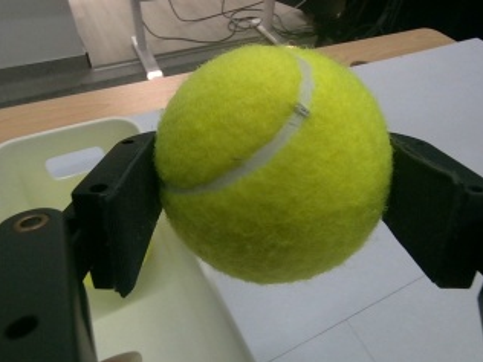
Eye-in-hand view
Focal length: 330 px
<question>What would you say the width of the tennis ball at x=272, y=148 is? No need to be exact.</question>
<answer>7cm</answer>
<question>Guess how far the tennis ball at x=272, y=148 is from the lens. No need to be exact.</question>
<answer>8cm</answer>
